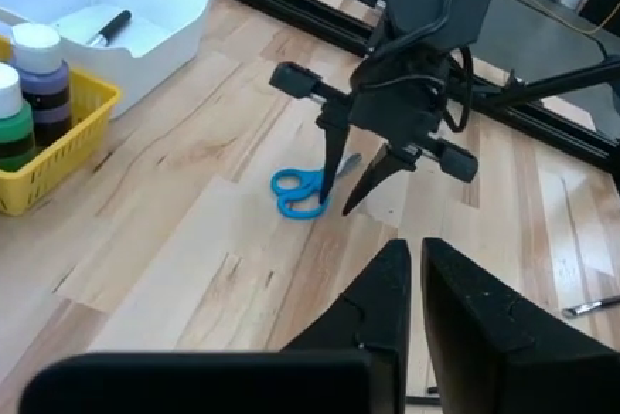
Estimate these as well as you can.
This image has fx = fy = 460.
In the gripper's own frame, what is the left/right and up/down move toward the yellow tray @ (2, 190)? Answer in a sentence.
Aligning the claw with the yellow tray @ (2, 190) in the end effector's frame takes 245 mm to the left and 46 mm down.
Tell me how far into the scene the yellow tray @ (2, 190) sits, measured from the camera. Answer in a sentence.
The z-distance from the camera to the yellow tray is 282 mm.
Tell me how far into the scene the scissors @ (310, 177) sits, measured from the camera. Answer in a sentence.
The z-distance from the camera to the scissors @ (310, 177) is 440 mm.
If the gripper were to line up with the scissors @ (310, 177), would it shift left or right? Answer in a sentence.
The lateral correction needed for the scissors @ (310, 177) is to the left.
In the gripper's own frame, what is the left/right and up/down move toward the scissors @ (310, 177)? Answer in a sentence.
In the end effector's frame, pointing the fingers straight at the scissors @ (310, 177) calls for a shift of 76 mm to the left and 92 mm down.
